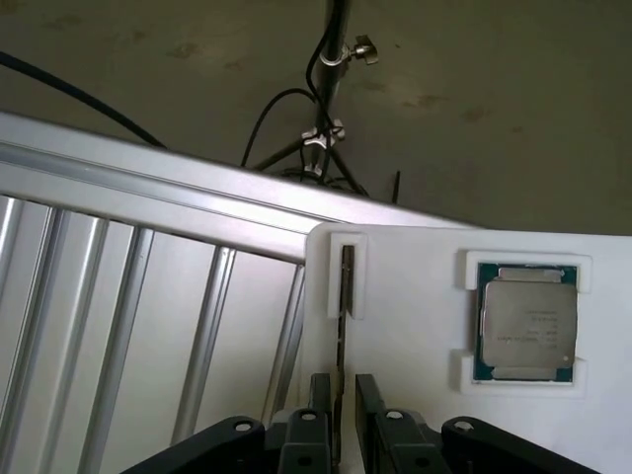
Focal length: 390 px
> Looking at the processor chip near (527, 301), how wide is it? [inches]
I'd put it at 1.7 inches.
